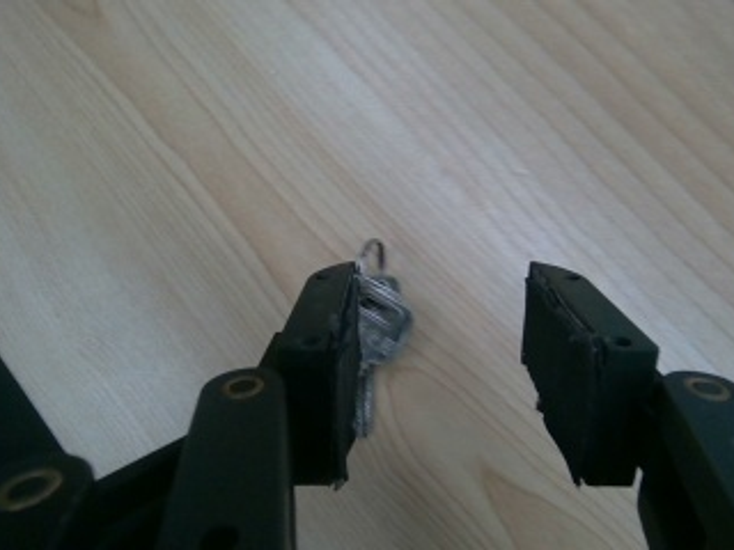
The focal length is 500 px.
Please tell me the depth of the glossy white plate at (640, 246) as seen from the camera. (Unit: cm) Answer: can't see any glossy white plate
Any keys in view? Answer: yep
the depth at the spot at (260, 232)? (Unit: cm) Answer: 17.1
